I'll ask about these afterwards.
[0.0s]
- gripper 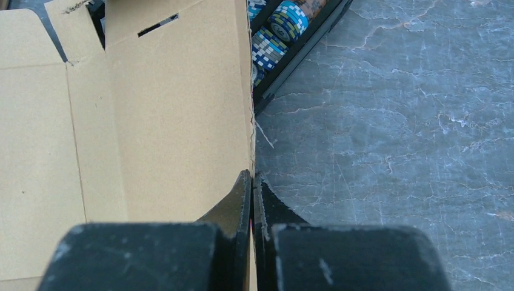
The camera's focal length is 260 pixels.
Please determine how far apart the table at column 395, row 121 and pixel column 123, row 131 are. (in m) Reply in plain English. It comes to 0.32 m.
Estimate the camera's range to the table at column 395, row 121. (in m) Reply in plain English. The table at column 395, row 121 sits about 0.33 m away.
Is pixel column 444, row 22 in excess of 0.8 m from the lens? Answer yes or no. no
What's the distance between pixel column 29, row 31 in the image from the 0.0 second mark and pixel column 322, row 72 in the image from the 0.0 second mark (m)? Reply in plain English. 0.36 m
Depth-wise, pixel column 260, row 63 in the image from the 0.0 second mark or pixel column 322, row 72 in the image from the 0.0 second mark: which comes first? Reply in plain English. Should be pixel column 260, row 63 in the image from the 0.0 second mark.
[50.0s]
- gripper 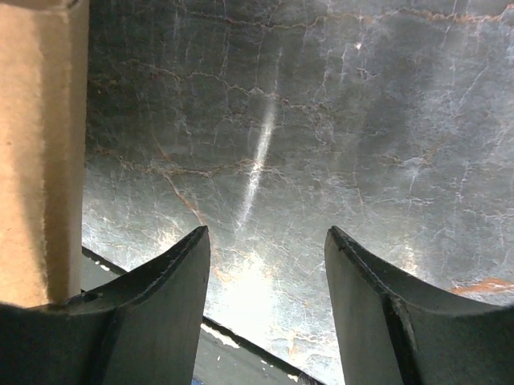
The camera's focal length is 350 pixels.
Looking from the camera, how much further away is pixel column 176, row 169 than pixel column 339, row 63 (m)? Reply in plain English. Depth difference is 0.06 m.
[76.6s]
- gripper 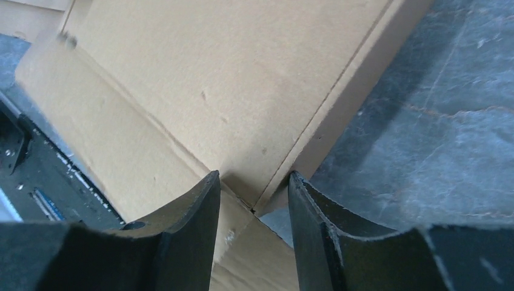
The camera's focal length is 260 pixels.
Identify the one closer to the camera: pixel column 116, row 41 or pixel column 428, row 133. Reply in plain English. Pixel column 428, row 133.
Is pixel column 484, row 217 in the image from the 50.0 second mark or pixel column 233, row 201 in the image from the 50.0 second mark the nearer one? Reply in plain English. Pixel column 484, row 217 in the image from the 50.0 second mark, I think.
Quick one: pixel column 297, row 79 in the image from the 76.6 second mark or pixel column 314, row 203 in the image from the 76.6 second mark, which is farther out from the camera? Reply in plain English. Pixel column 297, row 79 in the image from the 76.6 second mark sits farther back.
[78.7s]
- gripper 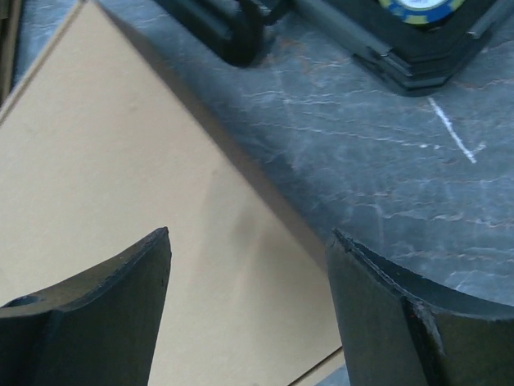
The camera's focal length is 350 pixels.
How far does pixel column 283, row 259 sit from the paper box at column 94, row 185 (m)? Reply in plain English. The distance is about 0.13 m.
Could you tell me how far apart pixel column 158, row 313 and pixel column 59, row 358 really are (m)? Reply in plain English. It comes to 0.07 m.
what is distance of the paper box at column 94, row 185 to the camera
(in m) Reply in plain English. About 0.22 m.
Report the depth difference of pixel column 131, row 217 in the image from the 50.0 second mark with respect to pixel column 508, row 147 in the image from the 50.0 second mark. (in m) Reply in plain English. 0.12 m more distance.
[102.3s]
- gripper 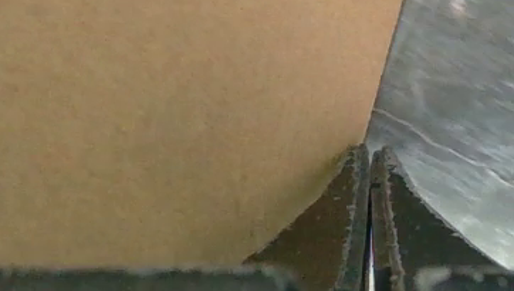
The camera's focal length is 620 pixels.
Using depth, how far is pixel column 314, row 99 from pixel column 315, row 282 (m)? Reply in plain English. My estimate is 0.08 m.
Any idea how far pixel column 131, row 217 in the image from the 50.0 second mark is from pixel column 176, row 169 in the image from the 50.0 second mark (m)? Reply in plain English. Roughly 0.06 m in a straight line.
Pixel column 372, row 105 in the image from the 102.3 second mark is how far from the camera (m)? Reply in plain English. It's roughly 0.15 m from the lens.
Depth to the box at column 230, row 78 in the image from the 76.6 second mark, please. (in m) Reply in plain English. Depth: 0.16 m.
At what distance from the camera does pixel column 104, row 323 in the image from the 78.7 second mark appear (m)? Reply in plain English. 0.08 m, roughly.
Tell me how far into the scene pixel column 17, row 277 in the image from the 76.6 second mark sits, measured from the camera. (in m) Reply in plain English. Close to 0.03 m.
